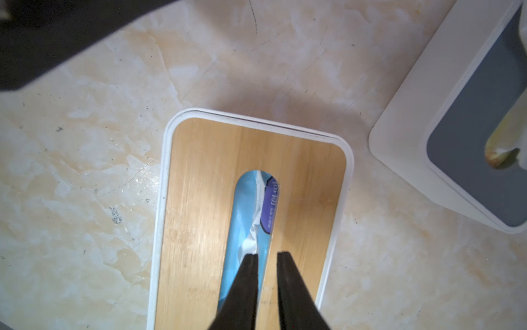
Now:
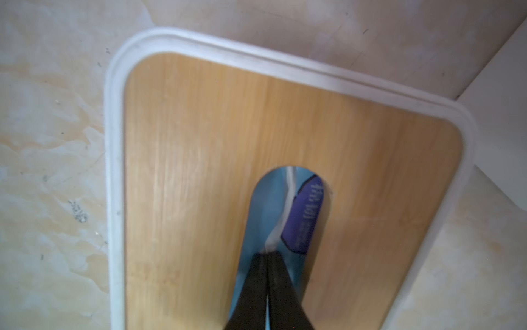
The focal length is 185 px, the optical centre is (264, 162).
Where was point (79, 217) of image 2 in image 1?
[115, 219]
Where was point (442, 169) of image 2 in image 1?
[337, 169]
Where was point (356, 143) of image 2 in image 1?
[289, 157]
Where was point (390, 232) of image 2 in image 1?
[315, 207]
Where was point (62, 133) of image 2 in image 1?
[112, 159]
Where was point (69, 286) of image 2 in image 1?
[101, 276]
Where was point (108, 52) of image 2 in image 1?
[147, 108]
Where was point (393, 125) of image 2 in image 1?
[306, 147]
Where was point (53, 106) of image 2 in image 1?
[108, 142]
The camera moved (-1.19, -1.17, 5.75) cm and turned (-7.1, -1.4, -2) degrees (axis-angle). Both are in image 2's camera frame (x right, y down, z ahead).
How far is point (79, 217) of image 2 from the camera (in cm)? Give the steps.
In image 1: (115, 219)
Lens distortion: small
Without the rotation = (115, 219) rotated by (7.1, 1.4, 2) degrees = (125, 189)
Disparity in x = 125 − 79 = 46 px
Pixels from centre = 125 − 264 = -139 px
Depth = (focal length × move right − pixels from centre × move ahead) ÷ disparity = (185 × (-1.19) − (-139) × 5.75) ÷ 46 = (-220.15 − (-799.25)) ÷ 46 = 579.1 ÷ 46 = 12.6 cm
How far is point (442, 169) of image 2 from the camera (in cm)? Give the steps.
In image 1: (337, 169)
Lens distortion: small
Without the rotation = (337, 169) rotated by (7.1, 1.4, 2) degrees = (343, 149)
Disparity in x = 343 − 442 = -99 px
Pixels from centre = 343 − 264 = 79 px
Depth = (focal length × move right − pixels from centre × move ahead) ÷ disparity = (185 × (-1.19) − 79 × 5.75) ÷ (-99) = (-220.15 − 454.25) ÷ (-99) = -674.4 ÷ (-99) = 6.8 cm
